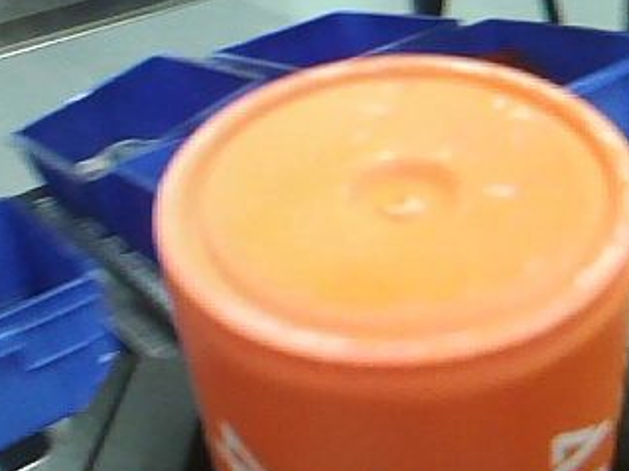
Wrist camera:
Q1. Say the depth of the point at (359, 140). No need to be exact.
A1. 0.09 metres

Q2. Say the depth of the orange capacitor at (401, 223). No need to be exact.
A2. 0.08 metres

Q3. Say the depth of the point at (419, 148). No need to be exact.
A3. 0.09 metres

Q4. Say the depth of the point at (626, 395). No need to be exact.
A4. 0.10 metres

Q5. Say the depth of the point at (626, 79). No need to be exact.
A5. 1.48 metres

